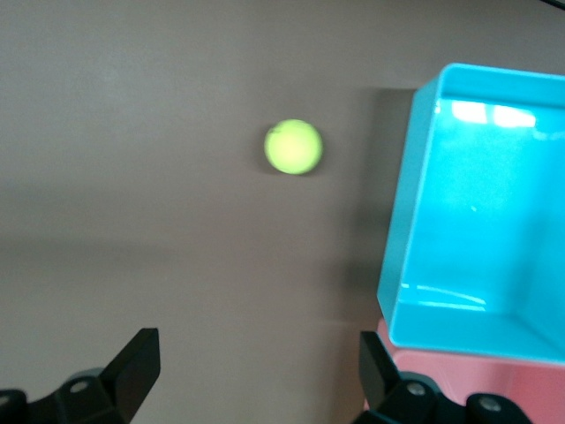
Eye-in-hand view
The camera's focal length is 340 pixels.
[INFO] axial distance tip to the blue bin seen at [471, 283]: 32.7 centimetres
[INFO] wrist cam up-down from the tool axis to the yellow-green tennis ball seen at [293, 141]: Up 11.6 centimetres
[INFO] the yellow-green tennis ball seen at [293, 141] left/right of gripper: Right
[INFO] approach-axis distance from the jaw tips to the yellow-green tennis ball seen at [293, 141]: 25.7 centimetres
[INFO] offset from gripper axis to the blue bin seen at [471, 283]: Right 29.0 centimetres / down 8.2 centimetres
